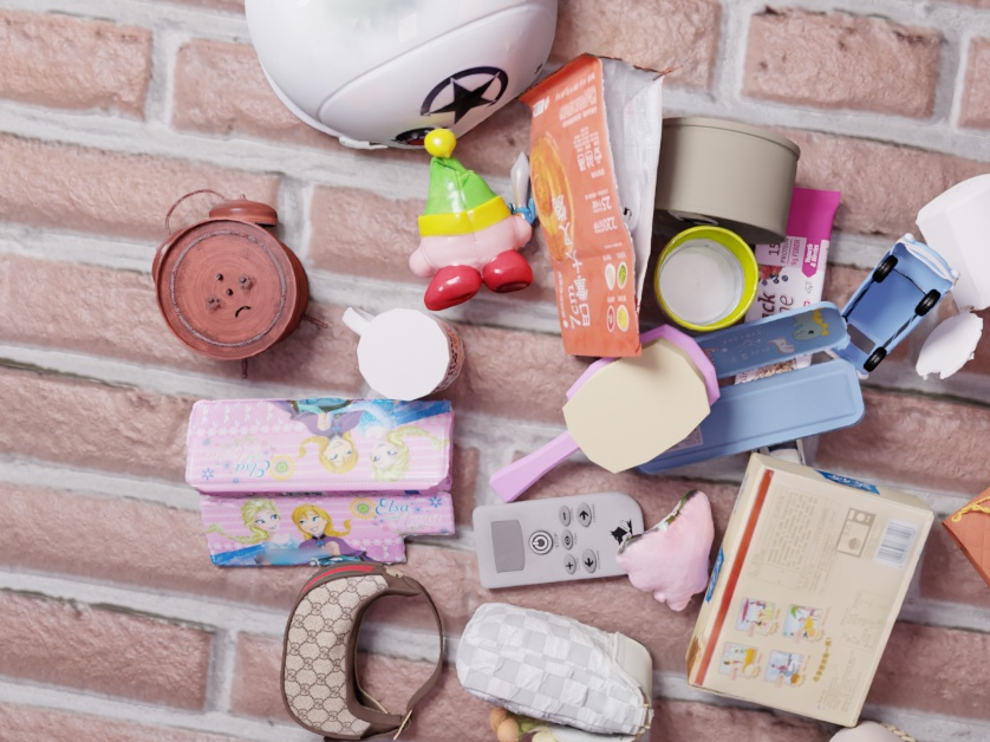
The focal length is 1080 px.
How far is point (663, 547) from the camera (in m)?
0.924
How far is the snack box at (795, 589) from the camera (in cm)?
93.3
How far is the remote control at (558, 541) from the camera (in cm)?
96.9
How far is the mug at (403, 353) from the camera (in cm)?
92.2
